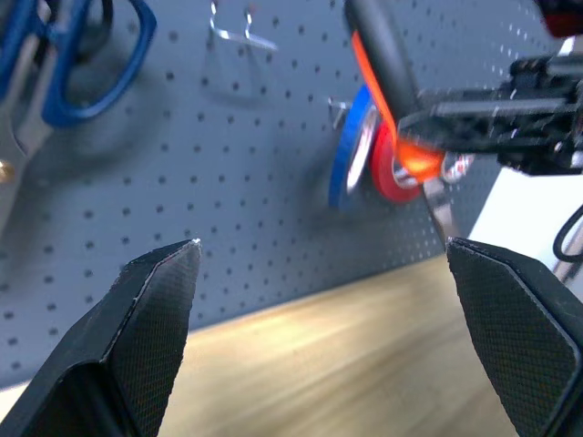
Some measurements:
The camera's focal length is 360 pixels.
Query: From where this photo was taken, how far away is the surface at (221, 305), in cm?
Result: Depth: 38.9 cm.
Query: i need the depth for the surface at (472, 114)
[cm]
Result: I'd say 15.0 cm.
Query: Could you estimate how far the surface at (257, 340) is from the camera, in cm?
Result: It's about 36.8 cm away.
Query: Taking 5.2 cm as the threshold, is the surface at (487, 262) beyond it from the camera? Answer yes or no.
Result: Yes.
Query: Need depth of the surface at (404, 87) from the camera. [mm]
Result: It's about 161 mm away.
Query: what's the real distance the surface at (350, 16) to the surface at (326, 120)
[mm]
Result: Looks like 183 mm.
